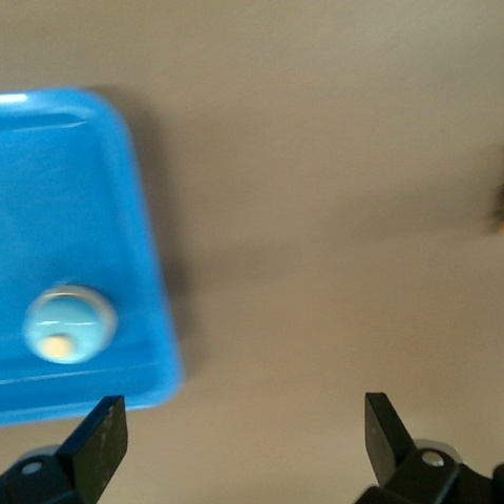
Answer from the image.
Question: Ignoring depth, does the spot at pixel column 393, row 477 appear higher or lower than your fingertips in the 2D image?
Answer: In the 2D image, the spot at pixel column 393, row 477 appears lower than the fingertips.

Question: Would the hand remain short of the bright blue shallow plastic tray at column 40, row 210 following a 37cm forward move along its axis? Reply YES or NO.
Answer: NO

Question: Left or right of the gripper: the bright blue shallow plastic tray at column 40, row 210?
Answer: The bright blue shallow plastic tray at column 40, row 210? left.

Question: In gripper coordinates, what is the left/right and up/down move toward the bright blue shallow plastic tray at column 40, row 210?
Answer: Go 16.5cm left and 7.5cm up.

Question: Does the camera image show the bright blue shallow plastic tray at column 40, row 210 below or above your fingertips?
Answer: In the camera image, the bright blue shallow plastic tray at column 40, row 210 is above the fingertips.

